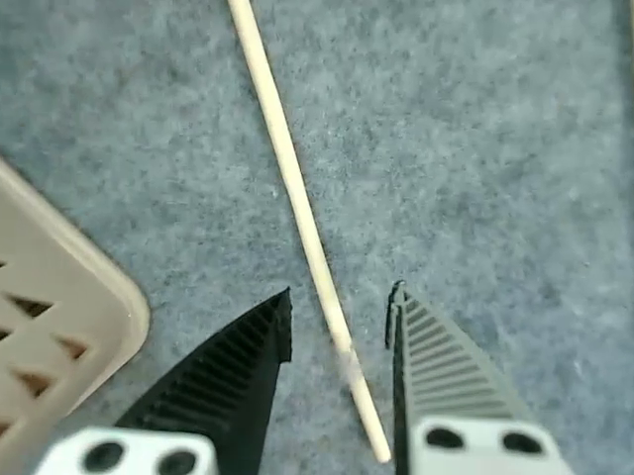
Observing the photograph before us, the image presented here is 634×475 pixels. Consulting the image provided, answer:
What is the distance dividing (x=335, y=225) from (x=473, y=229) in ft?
0.136

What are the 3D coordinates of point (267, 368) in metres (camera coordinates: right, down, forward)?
(-0.012, 0.033, 0.111)

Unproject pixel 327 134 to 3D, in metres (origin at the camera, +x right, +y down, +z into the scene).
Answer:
(0.003, -0.030, 0.131)

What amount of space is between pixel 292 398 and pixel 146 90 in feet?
0.359

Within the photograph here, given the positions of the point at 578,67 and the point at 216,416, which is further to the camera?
the point at 578,67

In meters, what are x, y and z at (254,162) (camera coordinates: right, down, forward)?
(-0.019, -0.022, 0.134)

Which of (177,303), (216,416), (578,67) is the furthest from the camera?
(177,303)

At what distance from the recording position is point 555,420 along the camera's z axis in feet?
0.497

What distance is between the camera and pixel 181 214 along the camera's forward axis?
140 millimetres

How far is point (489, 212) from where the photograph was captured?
0.134 m

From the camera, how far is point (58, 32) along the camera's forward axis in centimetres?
12.9

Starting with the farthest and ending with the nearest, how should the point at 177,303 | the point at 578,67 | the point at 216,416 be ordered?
the point at 177,303 > the point at 578,67 > the point at 216,416

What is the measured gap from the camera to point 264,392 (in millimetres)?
108

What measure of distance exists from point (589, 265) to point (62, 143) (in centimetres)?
16.4

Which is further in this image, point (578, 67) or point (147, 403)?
point (578, 67)

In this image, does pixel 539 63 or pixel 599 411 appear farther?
pixel 599 411

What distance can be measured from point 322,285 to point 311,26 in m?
0.075

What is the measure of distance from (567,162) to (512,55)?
34mm

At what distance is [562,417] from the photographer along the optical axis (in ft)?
0.496

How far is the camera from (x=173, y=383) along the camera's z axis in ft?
0.308

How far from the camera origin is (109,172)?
0.454ft

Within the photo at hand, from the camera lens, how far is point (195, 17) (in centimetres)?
12.5

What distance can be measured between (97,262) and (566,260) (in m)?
0.147
